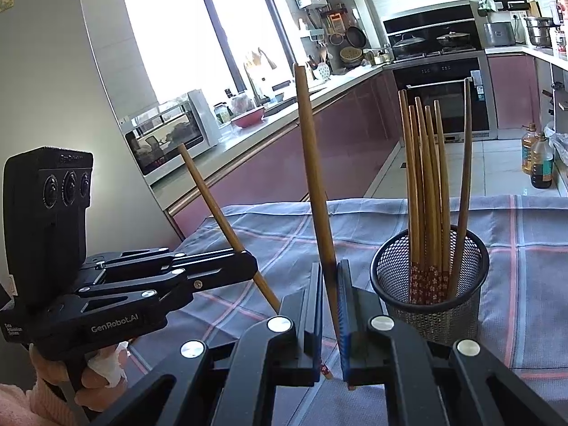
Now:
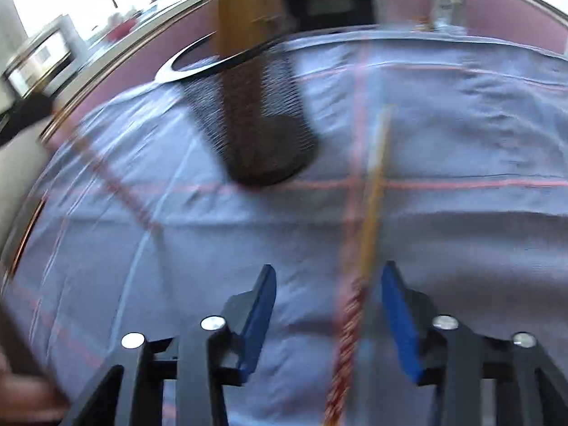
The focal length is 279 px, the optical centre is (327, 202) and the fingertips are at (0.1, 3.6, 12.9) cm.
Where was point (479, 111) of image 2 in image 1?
out of view
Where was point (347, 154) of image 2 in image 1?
[501, 346]
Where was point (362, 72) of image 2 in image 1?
[511, 255]
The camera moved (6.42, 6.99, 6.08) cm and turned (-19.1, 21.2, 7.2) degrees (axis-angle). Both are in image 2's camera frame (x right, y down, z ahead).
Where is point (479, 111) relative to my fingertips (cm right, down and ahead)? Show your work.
In image 1: out of view, so can't triangulate
Depth: about 19.6 cm
Right of the camera: about 12.6 cm
Down from the camera: about -7.5 cm
Offset = (right, down, depth) - fingertips = (12.6, -7.5, 19.6) - (0.1, 3.6, 12.9) = (12.5, -11.1, 6.7) cm
Between the fingers? no
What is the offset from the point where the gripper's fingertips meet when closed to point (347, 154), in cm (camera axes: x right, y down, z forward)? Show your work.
In image 1: (501, 346)
Lens distortion: too large to triangulate
Depth: about 19.4 cm
Right of the camera = (x - centre x) * depth / focal length = (347 - 327) * 19.4 / 279 = 1.4 cm
Down from the camera = (y - centre y) * depth / focal length = (154 - 202) * 19.4 / 279 = -3.3 cm
Offset = (right, down, depth) - fingertips = (1.4, -3.3, 19.4) - (0.1, 3.6, 12.9) = (1.3, -6.9, 6.5) cm
Between the fingers? no
